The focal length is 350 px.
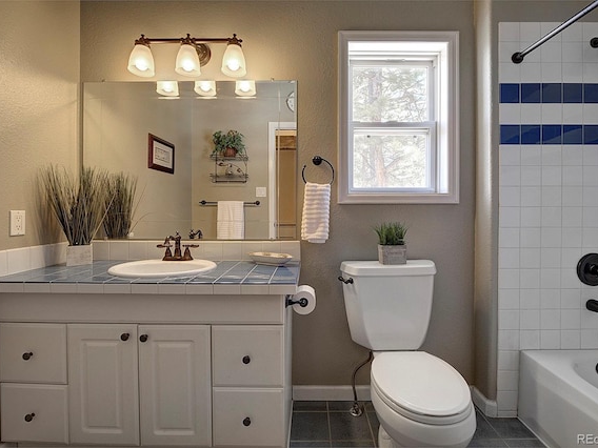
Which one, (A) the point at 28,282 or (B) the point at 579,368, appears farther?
(B) the point at 579,368

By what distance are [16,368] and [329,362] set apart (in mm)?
1448

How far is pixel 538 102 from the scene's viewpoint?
70.4 inches

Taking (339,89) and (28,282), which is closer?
(28,282)

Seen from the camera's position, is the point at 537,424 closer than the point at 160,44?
Yes

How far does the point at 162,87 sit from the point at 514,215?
2034mm

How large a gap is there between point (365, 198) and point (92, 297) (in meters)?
1.38

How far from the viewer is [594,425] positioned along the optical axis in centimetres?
130

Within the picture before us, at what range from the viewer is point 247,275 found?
1538mm

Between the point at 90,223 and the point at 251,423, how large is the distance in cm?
125

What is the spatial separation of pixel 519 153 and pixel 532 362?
3.46 ft

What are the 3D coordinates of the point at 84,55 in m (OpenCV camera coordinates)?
(-1.21, -0.96, 2.01)

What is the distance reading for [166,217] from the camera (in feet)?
6.59

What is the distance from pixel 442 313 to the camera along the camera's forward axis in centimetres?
198

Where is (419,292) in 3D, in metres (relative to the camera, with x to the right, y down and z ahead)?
(0.60, 0.34, 1.73)

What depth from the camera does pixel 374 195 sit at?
6.36ft

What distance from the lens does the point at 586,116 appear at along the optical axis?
1.78 meters

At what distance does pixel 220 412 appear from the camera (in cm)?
142

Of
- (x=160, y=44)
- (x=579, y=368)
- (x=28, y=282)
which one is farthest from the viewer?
(x=160, y=44)

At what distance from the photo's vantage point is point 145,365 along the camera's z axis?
1428 mm

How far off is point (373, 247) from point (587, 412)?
113 centimetres

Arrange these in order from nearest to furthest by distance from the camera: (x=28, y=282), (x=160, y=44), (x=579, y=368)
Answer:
1. (x=28, y=282)
2. (x=579, y=368)
3. (x=160, y=44)

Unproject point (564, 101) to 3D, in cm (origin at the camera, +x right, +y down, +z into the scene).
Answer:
(139, -64, 179)
